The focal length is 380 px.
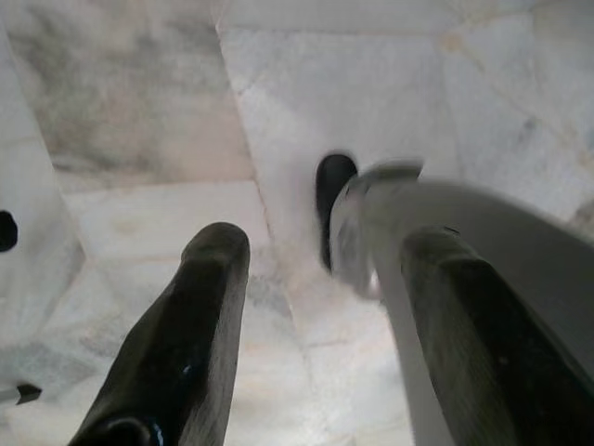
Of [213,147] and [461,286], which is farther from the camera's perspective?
[213,147]

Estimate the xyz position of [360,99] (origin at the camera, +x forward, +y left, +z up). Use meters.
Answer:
(0.577, -0.090, 0.186)

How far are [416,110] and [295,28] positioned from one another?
218 millimetres

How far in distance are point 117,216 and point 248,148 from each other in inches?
9.14

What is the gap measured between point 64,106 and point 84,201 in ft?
0.47

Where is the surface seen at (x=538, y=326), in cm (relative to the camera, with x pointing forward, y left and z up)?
(6.5, -4.1, -1.8)

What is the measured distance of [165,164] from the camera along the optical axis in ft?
1.92

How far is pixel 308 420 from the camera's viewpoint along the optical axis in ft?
2.18

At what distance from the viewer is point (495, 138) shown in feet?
1.96

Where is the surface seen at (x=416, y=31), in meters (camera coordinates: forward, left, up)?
(0.565, -0.172, 0.285)

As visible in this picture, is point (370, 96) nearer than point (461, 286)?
No

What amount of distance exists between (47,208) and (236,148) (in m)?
0.31

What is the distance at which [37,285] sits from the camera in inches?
24.05

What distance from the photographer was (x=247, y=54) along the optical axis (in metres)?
0.56

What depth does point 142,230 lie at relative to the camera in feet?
1.97

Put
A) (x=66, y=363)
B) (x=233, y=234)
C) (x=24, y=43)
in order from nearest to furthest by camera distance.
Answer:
(x=233, y=234) < (x=24, y=43) < (x=66, y=363)

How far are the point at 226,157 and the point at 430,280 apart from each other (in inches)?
20.94

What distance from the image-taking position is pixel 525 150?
603mm

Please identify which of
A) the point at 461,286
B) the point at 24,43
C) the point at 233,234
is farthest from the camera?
the point at 24,43

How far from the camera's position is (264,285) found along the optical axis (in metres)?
0.62

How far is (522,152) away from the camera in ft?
1.98

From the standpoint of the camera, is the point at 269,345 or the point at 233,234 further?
the point at 269,345

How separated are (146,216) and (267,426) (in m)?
0.41
